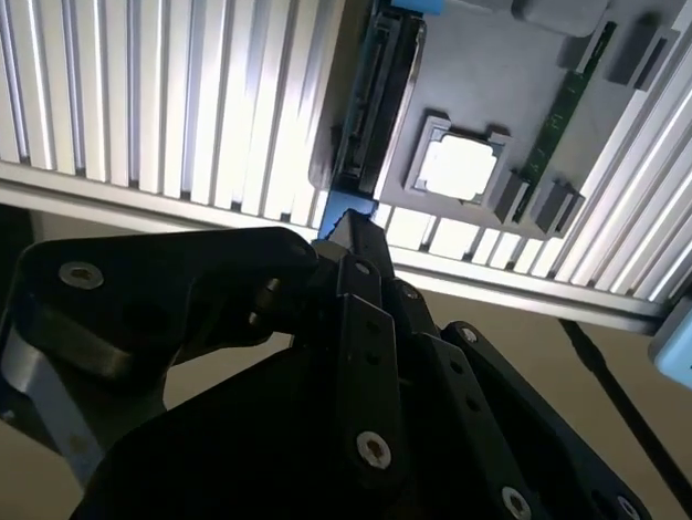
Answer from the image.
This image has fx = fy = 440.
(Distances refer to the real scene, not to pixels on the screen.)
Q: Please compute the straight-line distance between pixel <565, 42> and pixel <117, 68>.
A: About 0.297 m apart.
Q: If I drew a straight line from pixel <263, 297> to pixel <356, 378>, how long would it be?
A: They're about 0.037 m apart.
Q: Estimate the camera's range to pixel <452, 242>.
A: Pixel <452, 242> sits about 0.366 m away.
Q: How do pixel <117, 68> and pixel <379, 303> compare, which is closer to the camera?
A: Pixel <379, 303> is closest.
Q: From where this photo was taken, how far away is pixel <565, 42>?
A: The depth is 0.276 m.
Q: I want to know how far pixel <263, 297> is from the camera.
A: Around 0.105 m.
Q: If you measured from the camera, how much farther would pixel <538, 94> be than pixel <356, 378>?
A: Estimated 0.217 m.
